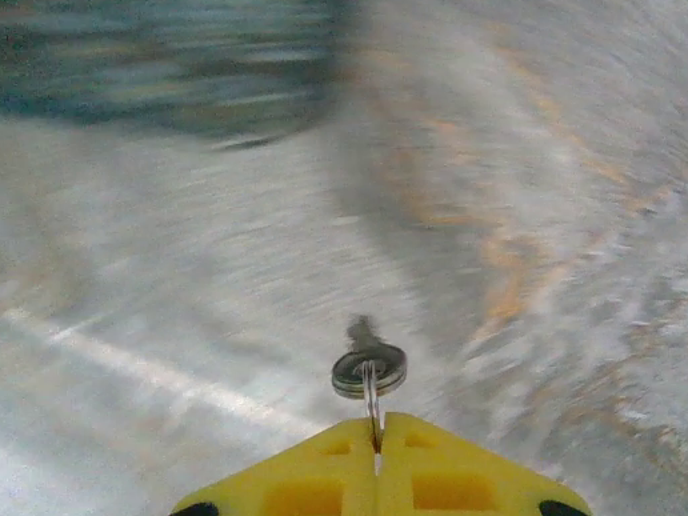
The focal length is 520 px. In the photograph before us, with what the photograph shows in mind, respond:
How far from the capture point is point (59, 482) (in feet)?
0.658

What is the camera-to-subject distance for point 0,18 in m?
0.159

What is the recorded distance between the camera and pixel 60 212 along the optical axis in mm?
174

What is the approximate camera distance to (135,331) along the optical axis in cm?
18.3

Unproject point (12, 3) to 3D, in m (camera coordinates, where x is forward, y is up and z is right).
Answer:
(0.158, 0.076, -0.099)

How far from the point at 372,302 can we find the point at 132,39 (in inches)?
4.35

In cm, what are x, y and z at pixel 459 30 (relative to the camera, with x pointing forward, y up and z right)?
(15.2, 6.8, 3.4)

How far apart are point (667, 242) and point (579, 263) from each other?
29mm

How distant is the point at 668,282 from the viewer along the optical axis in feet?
0.547

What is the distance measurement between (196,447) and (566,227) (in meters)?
0.150

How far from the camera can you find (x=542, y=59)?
152mm

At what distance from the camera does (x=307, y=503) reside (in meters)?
0.074

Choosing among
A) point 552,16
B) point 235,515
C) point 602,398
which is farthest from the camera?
point 602,398

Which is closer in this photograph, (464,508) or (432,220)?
(464,508)

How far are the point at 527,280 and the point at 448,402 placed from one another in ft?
0.166

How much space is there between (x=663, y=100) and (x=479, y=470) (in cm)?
13.8

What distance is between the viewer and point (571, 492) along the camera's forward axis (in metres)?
0.063

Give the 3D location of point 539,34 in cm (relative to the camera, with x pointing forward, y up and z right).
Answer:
(15.0, 6.7, 5.8)

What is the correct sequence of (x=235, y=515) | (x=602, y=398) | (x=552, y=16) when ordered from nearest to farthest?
(x=235, y=515) < (x=552, y=16) < (x=602, y=398)

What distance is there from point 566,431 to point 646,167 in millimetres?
95

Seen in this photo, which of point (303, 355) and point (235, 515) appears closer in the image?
point (235, 515)

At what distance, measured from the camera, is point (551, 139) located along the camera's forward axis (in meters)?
0.158

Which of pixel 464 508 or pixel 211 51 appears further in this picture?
pixel 211 51
